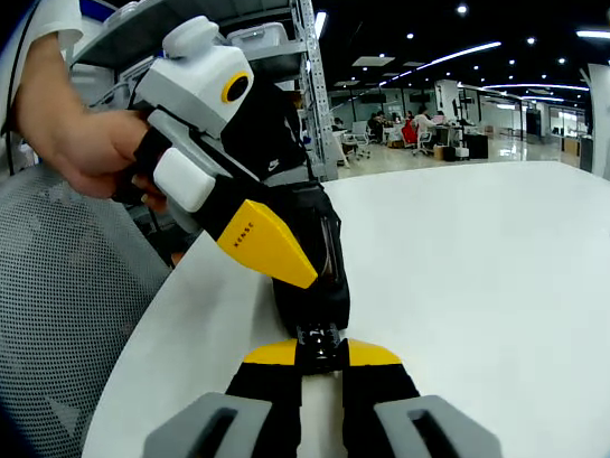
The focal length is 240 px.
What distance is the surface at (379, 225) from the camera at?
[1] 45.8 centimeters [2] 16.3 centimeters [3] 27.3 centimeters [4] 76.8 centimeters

3

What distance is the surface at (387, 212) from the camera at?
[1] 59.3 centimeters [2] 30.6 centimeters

2

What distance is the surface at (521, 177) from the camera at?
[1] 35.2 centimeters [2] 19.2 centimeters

1

